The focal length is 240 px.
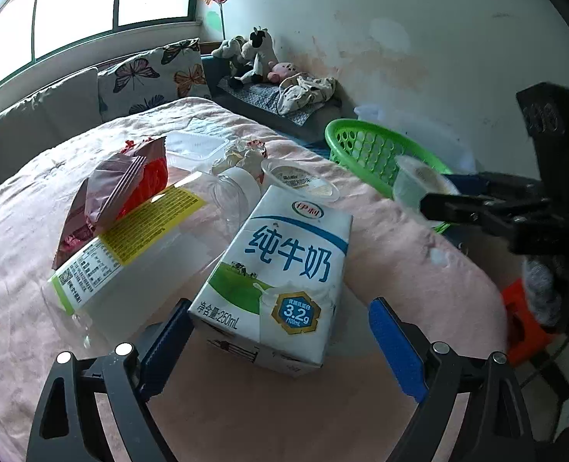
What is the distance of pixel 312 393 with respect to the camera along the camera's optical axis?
110 mm

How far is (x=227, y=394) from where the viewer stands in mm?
103

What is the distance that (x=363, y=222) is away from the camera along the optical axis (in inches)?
8.43

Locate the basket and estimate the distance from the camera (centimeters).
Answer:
(373, 151), 43.8 centimeters

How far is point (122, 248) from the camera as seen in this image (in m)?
0.10

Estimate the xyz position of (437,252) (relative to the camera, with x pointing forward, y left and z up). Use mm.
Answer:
(200, -152, -21)

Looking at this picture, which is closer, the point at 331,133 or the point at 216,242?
the point at 216,242

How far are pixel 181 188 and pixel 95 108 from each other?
101.1 centimetres

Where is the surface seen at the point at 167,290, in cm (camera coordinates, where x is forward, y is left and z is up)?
(14.2, 7.8, -4.0)

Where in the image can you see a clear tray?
(196, 149)

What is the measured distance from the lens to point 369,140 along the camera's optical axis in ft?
1.39

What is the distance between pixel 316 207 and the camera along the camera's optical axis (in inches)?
6.11

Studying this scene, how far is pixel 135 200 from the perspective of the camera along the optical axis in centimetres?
12.2

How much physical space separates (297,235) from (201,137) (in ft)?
0.82

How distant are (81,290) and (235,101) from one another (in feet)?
4.32

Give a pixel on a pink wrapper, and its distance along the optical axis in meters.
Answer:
(122, 181), 0.113 meters

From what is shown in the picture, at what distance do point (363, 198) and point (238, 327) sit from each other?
192 millimetres

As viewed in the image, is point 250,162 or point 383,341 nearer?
point 383,341

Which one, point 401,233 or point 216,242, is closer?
point 216,242

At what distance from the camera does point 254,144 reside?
201 millimetres

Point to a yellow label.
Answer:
[126, 250]
